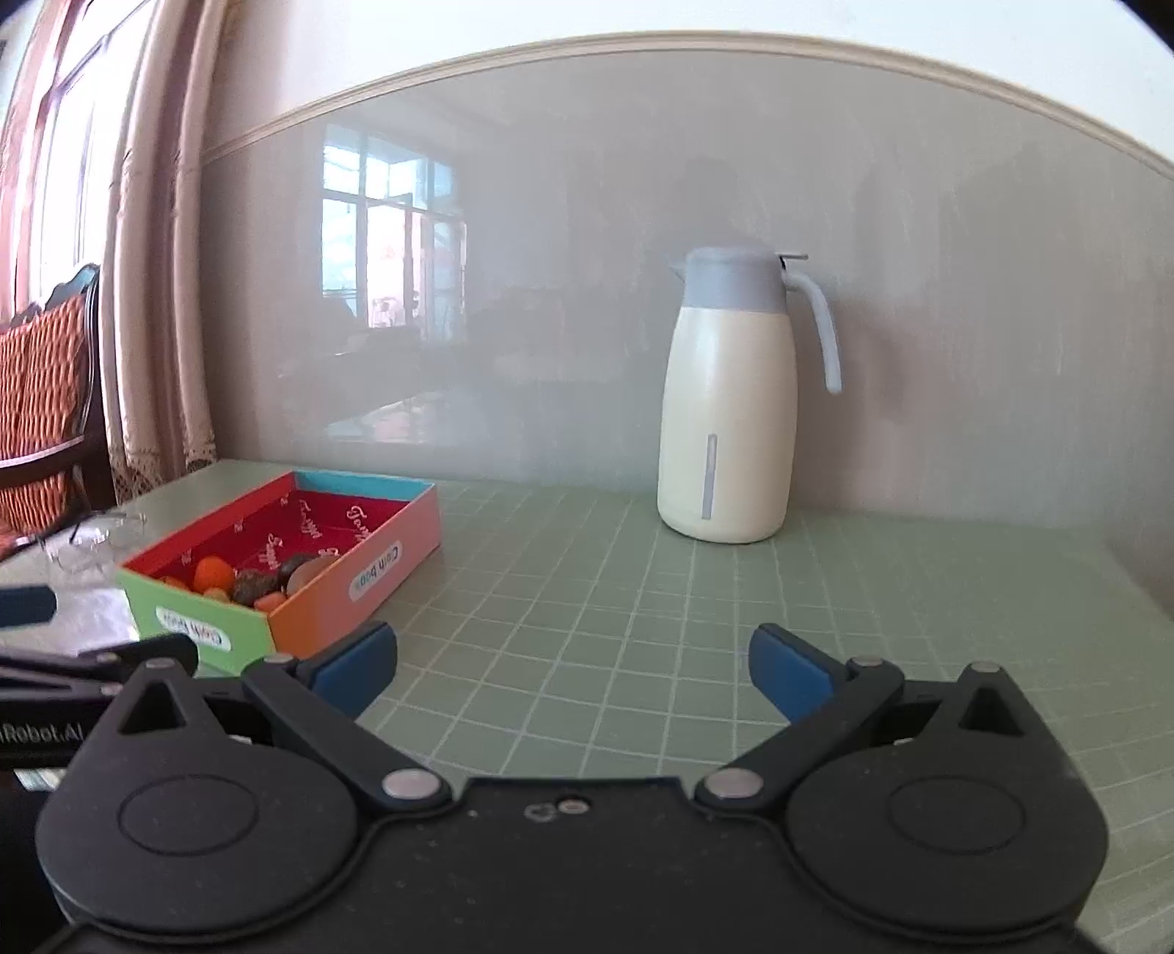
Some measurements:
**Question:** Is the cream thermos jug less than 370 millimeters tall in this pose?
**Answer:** Yes.

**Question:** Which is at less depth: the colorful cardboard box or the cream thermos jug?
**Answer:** The colorful cardboard box.

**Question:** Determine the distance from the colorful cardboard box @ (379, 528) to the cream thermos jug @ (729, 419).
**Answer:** 297 millimeters.

